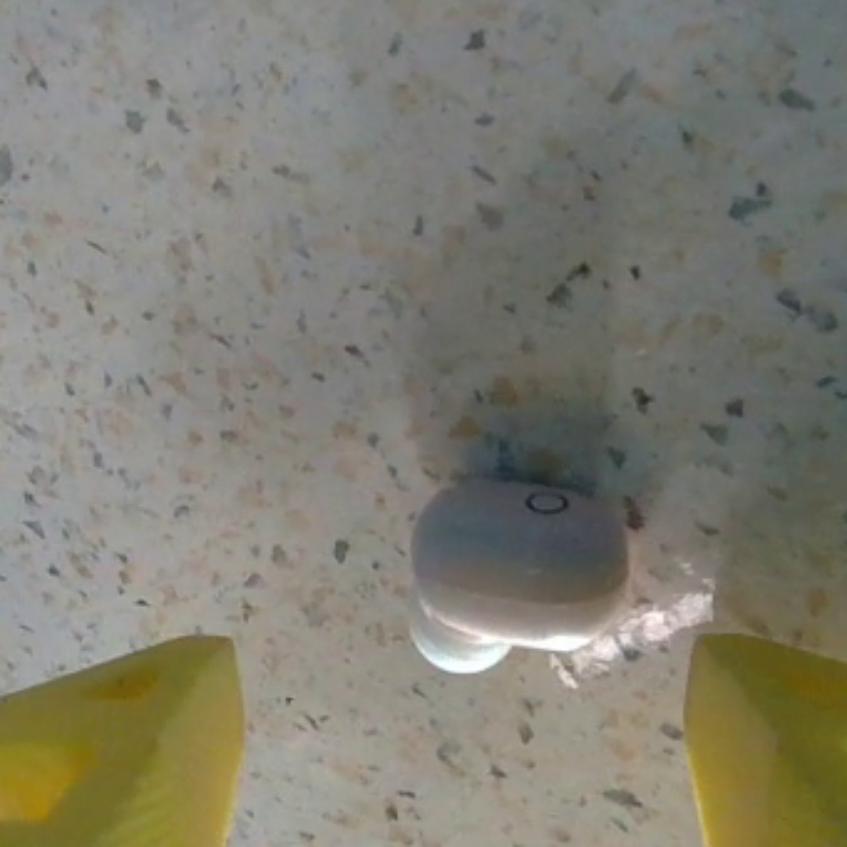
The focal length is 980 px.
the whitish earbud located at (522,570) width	21 mm
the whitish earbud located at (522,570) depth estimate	89 mm
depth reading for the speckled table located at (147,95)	98 mm
